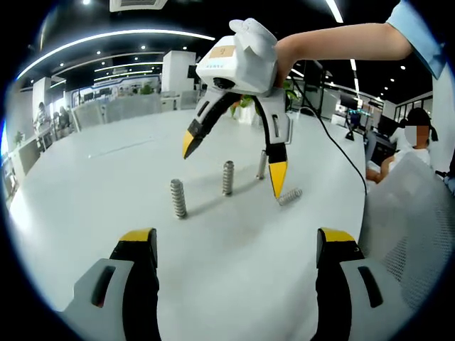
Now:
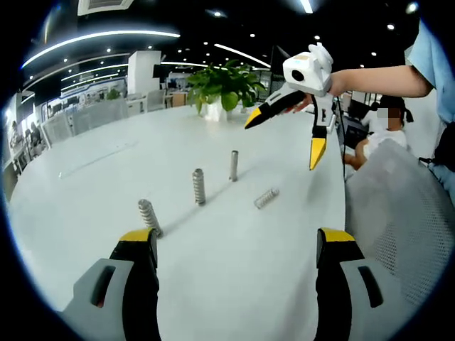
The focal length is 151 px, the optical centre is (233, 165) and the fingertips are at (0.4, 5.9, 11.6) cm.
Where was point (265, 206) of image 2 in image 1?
[287, 204]
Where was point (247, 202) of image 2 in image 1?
[270, 199]
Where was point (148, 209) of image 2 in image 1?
[180, 188]
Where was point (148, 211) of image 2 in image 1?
[179, 190]
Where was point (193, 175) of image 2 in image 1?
[225, 165]
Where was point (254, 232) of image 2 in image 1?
[274, 226]
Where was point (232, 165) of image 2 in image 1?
[260, 164]
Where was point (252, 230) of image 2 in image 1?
[273, 224]
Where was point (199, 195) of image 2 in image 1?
[227, 185]
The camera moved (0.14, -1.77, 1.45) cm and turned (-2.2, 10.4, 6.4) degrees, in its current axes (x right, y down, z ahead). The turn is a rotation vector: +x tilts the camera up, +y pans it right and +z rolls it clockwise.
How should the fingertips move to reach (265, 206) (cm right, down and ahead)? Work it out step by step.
Same point in image 1: (287, 204)
Lens distortion: small
With the camera's turn undone = (287, 204) rotated by (2.2, -10.4, -6.4) degrees = (261, 192)
Shift in y = 192 - 206 = -14 px
Pixels from centre = 192 - 165 = 27 px
Depth = (focal length * move down - pixels from centre * move ahead) / shift = (151 * (-1.77) - 27 * 1.45) / (-14) = (-267.27 - 39.15) / (-14) = -306.42 / (-14) = 21.9 cm
Right of the camera ≈ 4.8 cm
Down from the camera ≈ 6.2 cm
Offset = (right, down, depth) - fingertips = (4.8, 6.2, 21.9) - (0.4, 5.9, 11.6) = (4.4, 0.3, 10.3) cm
Would closing now pinch that exact spot? no
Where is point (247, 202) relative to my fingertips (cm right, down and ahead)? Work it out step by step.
Same point in image 1: (270, 199)
Lens distortion: small
With the camera's turn undone = (270, 199) rotated by (2.2, -10.4, -6.4) degrees = (245, 189)
Shift in y = 189 - 202 = -13 px
Pixels from centre = 189 - 165 = 24 px
Depth = (focal length * move down - pixels from centre * move ahead) / shift = (151 * (-1.77) - 24 * 1.45) / (-13) = (-267.27 - 34.8) / (-13) = -302.07 / (-13) = 23.2 cm
Right of the camera ≈ 2.1 cm
Down from the camera ≈ 5.9 cm
Offset = (right, down, depth) - fingertips = (2.1, 5.9, 23.2) - (0.4, 5.9, 11.6) = (1.7, 0.0, 11.6) cm
Would closing now pinch that exact spot? no
